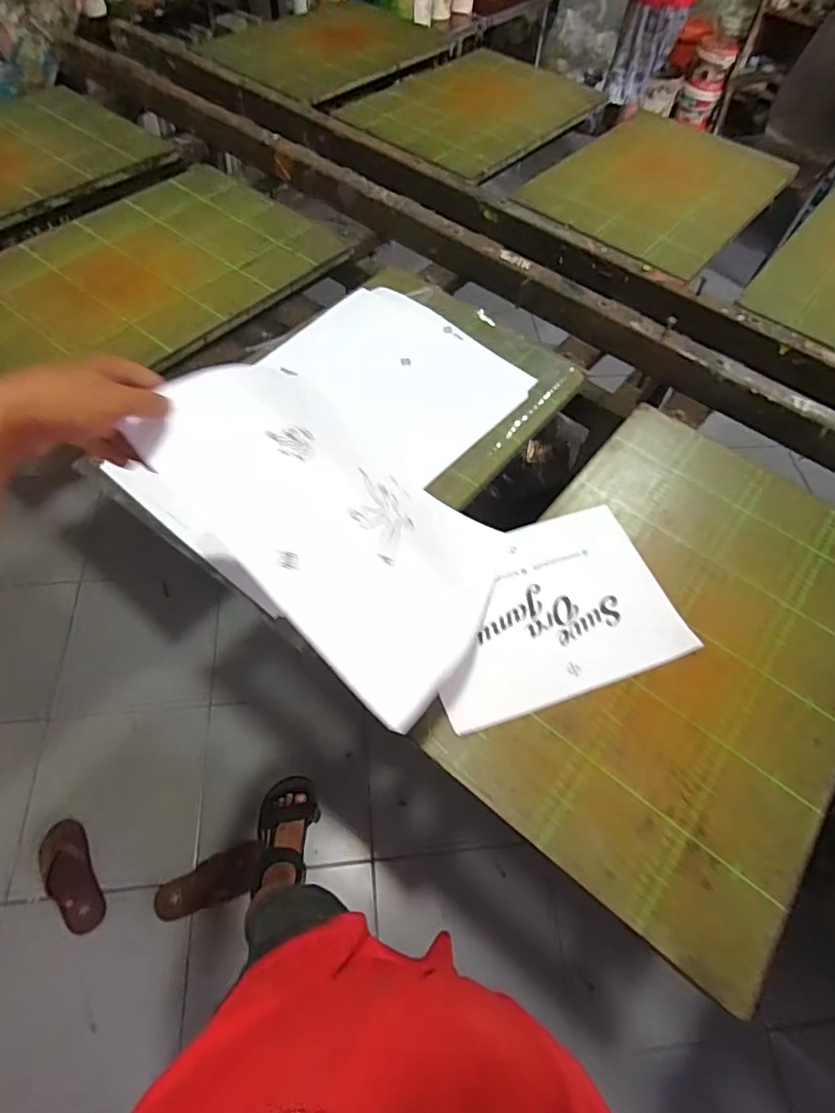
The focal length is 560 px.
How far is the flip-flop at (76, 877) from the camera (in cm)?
124.9
